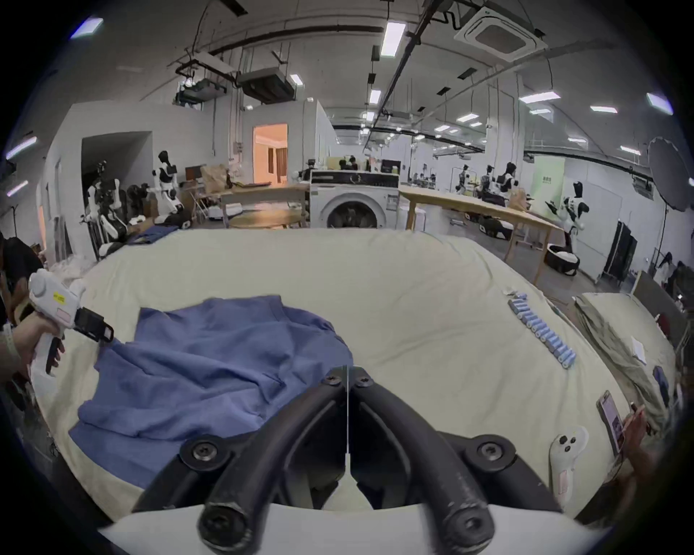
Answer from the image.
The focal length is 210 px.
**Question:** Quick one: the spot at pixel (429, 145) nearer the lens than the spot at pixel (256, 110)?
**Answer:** no

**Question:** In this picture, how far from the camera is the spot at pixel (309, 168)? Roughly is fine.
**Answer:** 8 ft

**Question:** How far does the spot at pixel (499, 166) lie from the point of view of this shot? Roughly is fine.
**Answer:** 14 ft

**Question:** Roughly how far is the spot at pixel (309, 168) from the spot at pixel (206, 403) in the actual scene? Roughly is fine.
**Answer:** 9 ft

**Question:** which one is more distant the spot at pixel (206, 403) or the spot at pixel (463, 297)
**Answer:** the spot at pixel (463, 297)

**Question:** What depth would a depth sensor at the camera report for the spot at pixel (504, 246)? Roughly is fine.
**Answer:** 10 ft

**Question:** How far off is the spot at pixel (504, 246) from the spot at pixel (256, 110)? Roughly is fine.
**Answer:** 23 ft

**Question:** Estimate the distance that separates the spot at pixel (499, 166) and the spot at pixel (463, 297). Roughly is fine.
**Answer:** 21 ft

